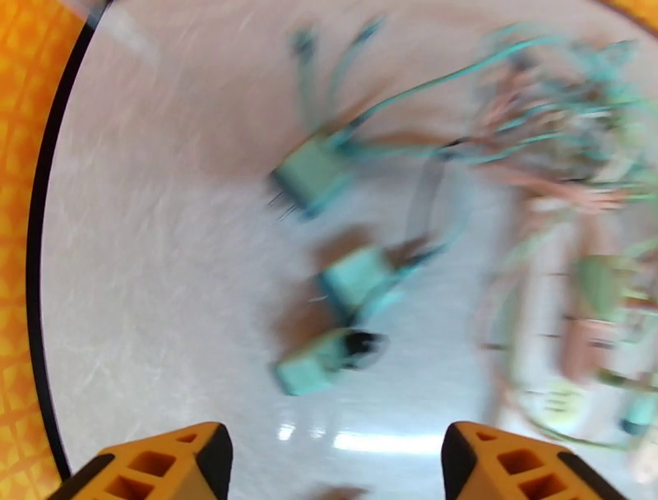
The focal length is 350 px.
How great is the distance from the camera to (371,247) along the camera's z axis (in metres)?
0.221

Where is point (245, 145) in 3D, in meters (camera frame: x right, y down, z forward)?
(-0.067, -0.093, 0.255)

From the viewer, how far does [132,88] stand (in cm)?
27.1

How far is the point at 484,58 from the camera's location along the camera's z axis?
0.759 feet

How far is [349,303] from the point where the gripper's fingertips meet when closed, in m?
0.132

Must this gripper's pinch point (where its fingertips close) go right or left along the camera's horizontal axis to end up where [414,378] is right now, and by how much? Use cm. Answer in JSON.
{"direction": "right", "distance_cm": 5.9}

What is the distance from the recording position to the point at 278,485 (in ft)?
0.831

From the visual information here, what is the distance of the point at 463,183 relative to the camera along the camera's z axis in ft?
0.773

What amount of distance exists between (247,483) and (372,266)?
224 millimetres

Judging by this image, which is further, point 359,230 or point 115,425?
point 115,425

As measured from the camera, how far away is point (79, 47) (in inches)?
12.10

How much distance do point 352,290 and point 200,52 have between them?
260 millimetres

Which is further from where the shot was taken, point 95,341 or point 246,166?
point 95,341

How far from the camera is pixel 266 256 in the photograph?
0.830 ft

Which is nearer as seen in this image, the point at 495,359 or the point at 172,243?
the point at 495,359

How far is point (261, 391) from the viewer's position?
25.4 centimetres

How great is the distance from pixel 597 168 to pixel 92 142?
1.594ft

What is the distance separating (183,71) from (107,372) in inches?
11.76

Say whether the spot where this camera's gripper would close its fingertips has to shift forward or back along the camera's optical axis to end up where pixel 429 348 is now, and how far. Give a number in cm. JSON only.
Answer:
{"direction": "forward", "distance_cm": 14.9}

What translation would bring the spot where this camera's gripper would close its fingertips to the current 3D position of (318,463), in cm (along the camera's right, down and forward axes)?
(-1.3, 11.5, 15.9)

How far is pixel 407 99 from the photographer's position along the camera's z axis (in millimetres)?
240

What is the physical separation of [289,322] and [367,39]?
23.9 centimetres

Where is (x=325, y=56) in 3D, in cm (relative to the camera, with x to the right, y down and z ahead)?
(-0.5, -17.1, 24.8)

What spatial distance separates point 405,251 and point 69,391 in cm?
38.7

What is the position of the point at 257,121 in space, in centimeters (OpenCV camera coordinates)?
(-5.8, -11.3, 25.4)
